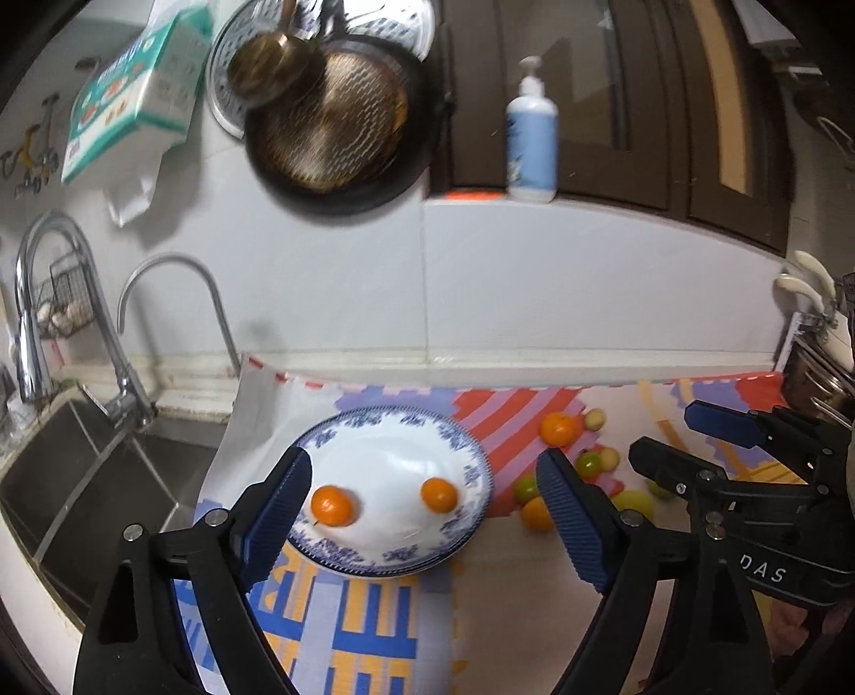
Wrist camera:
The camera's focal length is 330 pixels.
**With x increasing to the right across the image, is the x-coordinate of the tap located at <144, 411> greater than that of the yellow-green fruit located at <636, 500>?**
no

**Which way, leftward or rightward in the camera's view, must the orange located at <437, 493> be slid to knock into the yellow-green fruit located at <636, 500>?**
rightward

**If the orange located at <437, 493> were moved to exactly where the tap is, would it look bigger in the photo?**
no

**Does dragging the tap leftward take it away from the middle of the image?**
yes

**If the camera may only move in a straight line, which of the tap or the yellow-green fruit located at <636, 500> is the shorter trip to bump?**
the yellow-green fruit

